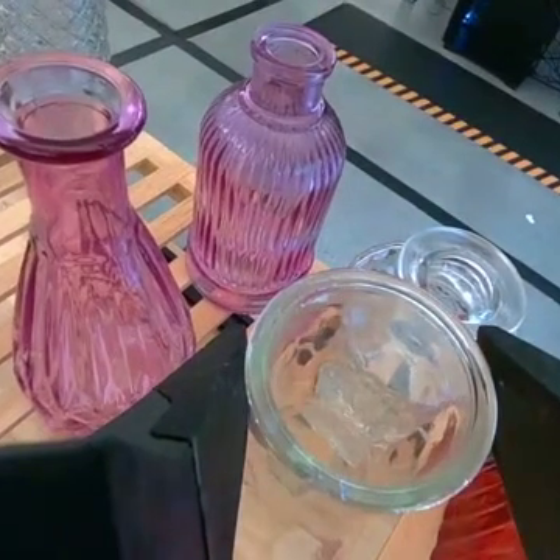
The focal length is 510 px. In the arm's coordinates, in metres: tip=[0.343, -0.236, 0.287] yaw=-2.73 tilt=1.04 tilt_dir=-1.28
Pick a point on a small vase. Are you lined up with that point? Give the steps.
Small vase: pixel (31, 25)
Spot straight below the gripper: (364, 366)
Error right in the picture: about -0.137 m
Error up in the picture: about 0.185 m
Picture right, in the arm's axes = (cos(yaw), sin(yaw)) = (cos(-2.73), sin(-2.73)) = (-0.916, -0.400)
Picture up, in the arm's axes = (-sin(yaw), cos(yaw)) = (0.400, -0.916)
Move = error right * picture right + error up * picture up = -0.137 * (-0.916, -0.400) + 0.185 * (0.400, -0.916) = (0.199, -0.115) m
Target = tip + move = (0.343, -0.236) + (0.199, -0.115) = (0.542, -0.351) m
Length of the move = sqrt(0.199^2 + (-0.115)^2) = 0.230 m
Lined up (within 0.02 m)? 0.230 >= 0.02, so no
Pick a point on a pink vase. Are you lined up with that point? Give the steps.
Pink vase: pixel (271, 164)
Spot straight below the gripper: (364, 366)
Error right in the picture: about -0.022 m
Error up in the picture: about 0.105 m
Picture right, in the arm's axes = (cos(yaw), sin(yaw)) = (cos(-2.73), sin(-2.73)) = (-0.916, -0.400)
Picture up, in the arm's axes = (-sin(yaw), cos(yaw)) = (0.400, -0.916)
Move = error right * picture right + error up * picture up = -0.022 * (-0.916, -0.400) + 0.105 * (0.400, -0.916) = (0.062, -0.087) m
Target = tip + move = (0.343, -0.236) + (0.062, -0.087) = (0.405, -0.323) m
Length of the move = sqrt(0.062^2 + (-0.087)^2) = 0.107 m
Lined up (within 0.02 m)? 0.107 >= 0.02, so no
